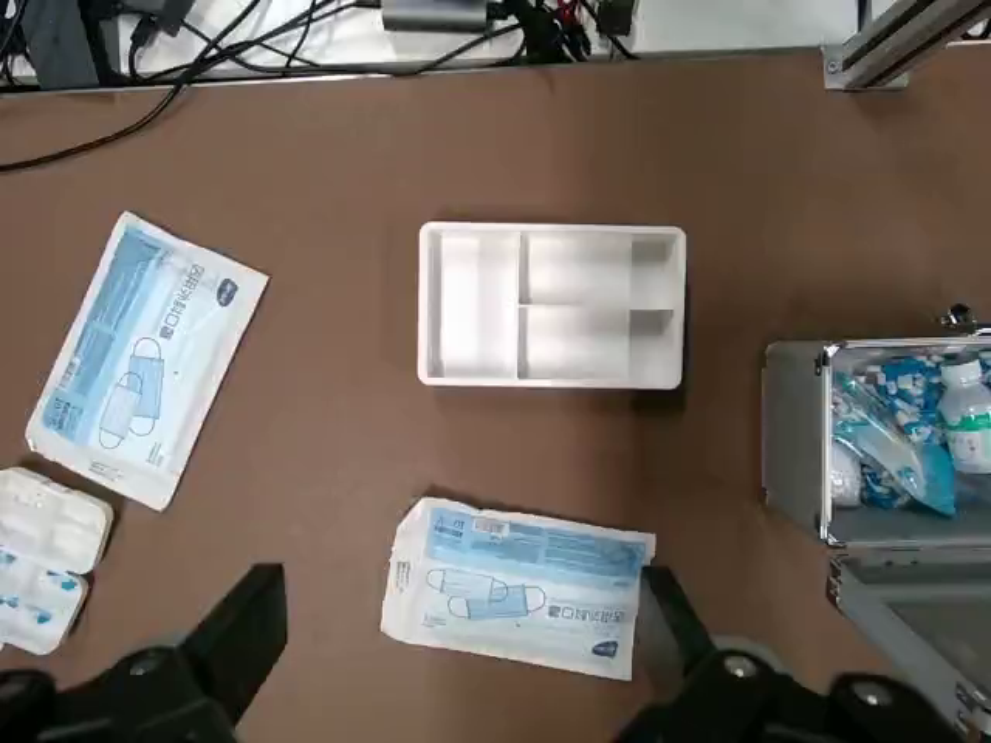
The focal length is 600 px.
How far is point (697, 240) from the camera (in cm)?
56.4
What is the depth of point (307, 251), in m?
0.564
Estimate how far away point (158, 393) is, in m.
0.564
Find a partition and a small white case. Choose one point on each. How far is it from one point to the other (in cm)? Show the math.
Partition: pixel (552, 304), depth ≈ 56.4 cm
Small white case: pixel (47, 558), depth ≈ 56.9 cm
Gap in the image plane ≈ 53.9 cm
Depth gap = 56.9 - 56.4 = 0.5 cm
Straight-line distance = sqrt(gap in the image plane^2 + depth gap^2) = sqrt(53.9^2 + 0.5^2) = 53.9 cm
